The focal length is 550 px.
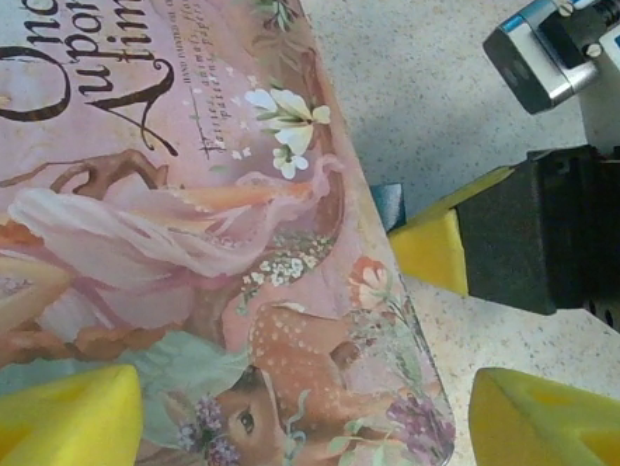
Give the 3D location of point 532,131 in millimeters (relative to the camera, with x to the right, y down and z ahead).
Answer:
(170, -78, 417)

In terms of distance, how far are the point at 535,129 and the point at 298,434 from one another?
0.35 metres

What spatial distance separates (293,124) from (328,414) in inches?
3.73

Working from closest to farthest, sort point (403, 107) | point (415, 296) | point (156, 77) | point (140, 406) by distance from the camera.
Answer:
point (140, 406), point (156, 77), point (415, 296), point (403, 107)

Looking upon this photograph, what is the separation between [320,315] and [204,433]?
4.7cm

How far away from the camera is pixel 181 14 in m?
0.19

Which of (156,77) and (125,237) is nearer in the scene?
(125,237)

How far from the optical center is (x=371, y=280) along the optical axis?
6.87 inches

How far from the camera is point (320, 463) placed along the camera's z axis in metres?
0.14

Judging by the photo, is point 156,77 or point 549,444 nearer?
point 549,444

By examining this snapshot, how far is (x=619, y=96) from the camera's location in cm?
21.2

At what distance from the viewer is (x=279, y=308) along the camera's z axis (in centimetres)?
15.7

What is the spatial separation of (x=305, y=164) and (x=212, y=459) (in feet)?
0.31

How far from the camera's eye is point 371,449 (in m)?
0.15

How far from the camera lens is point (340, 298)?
16.7 cm

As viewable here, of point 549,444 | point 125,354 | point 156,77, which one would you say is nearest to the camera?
point 549,444

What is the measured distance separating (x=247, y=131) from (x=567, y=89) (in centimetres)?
13.4

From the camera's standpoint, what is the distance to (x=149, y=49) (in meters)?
0.17

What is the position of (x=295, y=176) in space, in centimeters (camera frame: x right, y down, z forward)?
(-0.5, -1.9, 17.9)

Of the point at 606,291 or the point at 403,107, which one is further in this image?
the point at 403,107

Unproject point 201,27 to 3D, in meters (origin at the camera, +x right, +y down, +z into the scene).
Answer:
(-0.039, -0.074, 0.190)

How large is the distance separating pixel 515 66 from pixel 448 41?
0.20m

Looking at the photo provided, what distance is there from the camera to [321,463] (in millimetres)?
144
